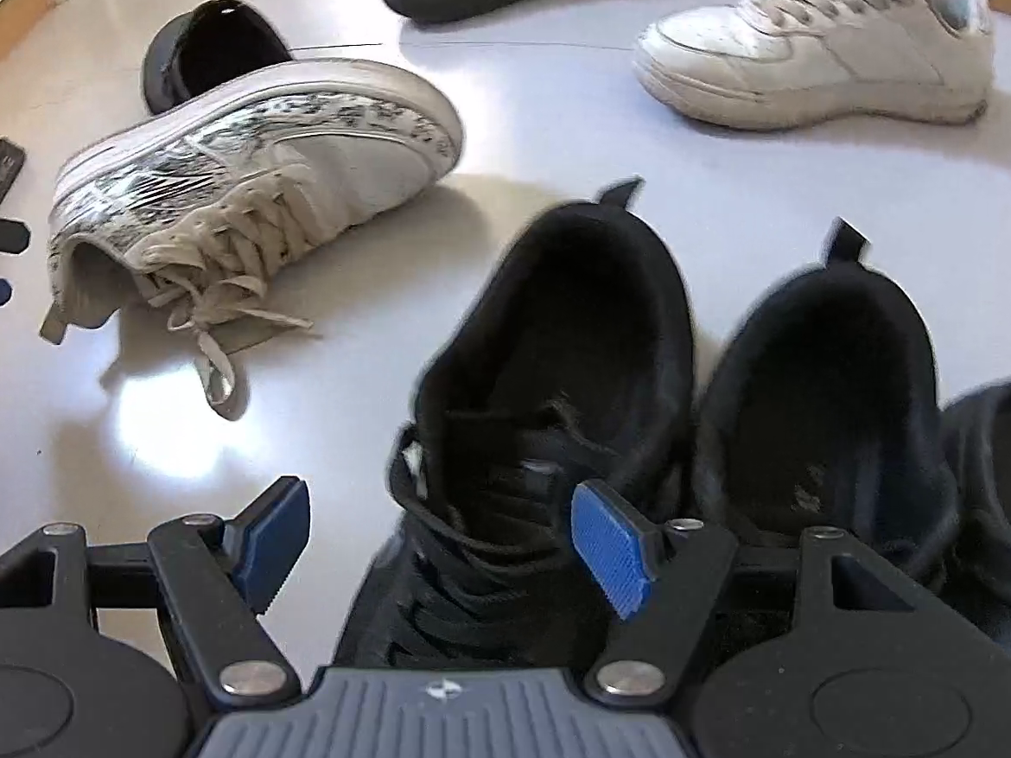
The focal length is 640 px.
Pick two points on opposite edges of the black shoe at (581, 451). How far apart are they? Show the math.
Real size ≈ 8.4 cm
Endpoints: (414, 403), (677, 480)
Size in the image = √((677 − 414)² + (480 − 403)²) = 274 px
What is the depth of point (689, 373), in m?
0.216
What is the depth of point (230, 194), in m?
0.352
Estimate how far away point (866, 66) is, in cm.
33.8
